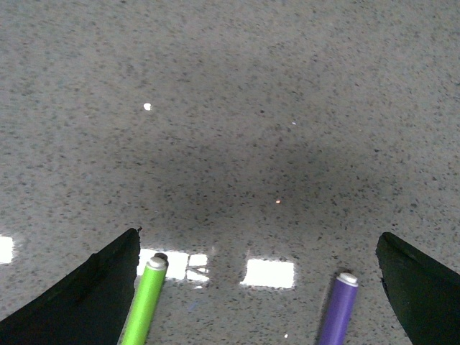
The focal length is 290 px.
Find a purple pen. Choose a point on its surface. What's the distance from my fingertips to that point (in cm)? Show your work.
Where the fingertips would meet: at (254, 237), depth ≈ 10.2 cm
Purple pen: at (346, 287), depth ≈ 19.9 cm
Forward = object depth - fingertip depth = 19.9 - 10.2 = 9.7 cm
Right of the fingertips ≈ 7.2 cm
Down from the fingertips ≈ 5.6 cm
Straight-line distance = √(forward² + right² + down²) = √(9.7² + 7.2² + 5.6²) = 13.3 cm
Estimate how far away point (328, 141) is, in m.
0.22
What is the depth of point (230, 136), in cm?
21.7
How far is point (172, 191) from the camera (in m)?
0.21
